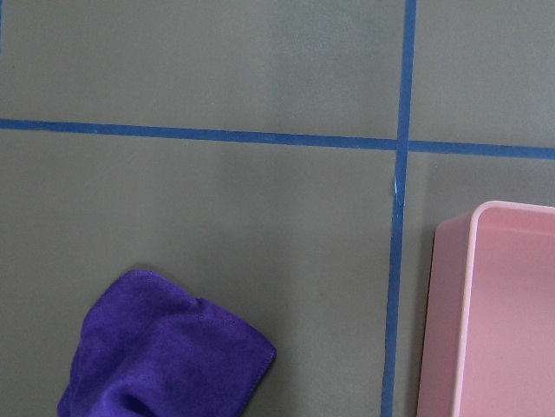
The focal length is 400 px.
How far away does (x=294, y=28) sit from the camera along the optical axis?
0.38m

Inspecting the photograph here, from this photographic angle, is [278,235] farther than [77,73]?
No

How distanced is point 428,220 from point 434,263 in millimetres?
40

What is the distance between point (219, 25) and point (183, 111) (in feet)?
0.29

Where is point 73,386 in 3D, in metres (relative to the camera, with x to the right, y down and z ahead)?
(-0.183, 0.160, 0.357)

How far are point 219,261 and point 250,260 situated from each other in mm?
29

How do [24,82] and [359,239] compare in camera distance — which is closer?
[359,239]

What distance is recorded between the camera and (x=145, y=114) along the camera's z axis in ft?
1.26

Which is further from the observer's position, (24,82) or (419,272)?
(24,82)

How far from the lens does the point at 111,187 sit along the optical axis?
15.09 inches

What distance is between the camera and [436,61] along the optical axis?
1.206ft

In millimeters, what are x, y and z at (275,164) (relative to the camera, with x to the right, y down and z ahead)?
(-3, -40, 373)

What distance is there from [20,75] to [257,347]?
35.1 centimetres

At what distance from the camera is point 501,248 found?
0.35 metres

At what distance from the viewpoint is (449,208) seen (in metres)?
0.36

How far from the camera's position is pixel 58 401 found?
0.38m

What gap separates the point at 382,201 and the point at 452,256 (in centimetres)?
8.8

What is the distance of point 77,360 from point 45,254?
0.343 ft

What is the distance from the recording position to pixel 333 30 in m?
0.38

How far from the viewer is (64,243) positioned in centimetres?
38.4

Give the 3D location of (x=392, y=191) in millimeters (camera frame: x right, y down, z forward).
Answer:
(103, -14, 363)
